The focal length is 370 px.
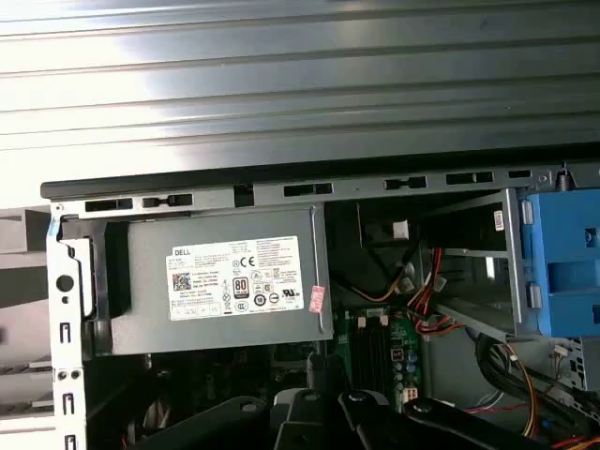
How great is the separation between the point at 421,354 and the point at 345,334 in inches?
3.04

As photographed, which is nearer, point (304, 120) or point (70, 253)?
point (70, 253)

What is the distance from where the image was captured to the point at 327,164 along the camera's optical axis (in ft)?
0.682

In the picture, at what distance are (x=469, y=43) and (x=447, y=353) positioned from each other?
320mm

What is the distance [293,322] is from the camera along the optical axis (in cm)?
21.4

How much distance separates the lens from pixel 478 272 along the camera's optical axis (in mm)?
362

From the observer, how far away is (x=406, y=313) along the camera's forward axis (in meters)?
0.342

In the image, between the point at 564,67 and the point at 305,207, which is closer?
the point at 305,207

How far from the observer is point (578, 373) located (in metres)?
0.350

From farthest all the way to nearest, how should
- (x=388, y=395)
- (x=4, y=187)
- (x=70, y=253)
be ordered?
(x=4, y=187) > (x=388, y=395) > (x=70, y=253)

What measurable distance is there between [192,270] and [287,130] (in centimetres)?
21.3

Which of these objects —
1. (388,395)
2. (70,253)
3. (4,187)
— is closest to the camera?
(70,253)

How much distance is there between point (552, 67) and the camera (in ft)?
1.258

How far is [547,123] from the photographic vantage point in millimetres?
382

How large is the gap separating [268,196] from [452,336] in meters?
0.262

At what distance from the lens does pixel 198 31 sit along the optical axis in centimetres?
38.4

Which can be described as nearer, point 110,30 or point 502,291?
point 502,291

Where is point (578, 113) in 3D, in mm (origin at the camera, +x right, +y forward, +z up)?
(291, 382, 121)

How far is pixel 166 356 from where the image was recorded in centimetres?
34.0

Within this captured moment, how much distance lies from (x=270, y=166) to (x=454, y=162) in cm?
10.4

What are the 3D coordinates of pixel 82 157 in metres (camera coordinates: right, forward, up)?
(-0.225, 0.378, 0.074)

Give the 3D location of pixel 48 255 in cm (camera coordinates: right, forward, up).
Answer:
(-13.7, 20.0, -1.4)

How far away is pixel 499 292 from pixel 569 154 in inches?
7.27
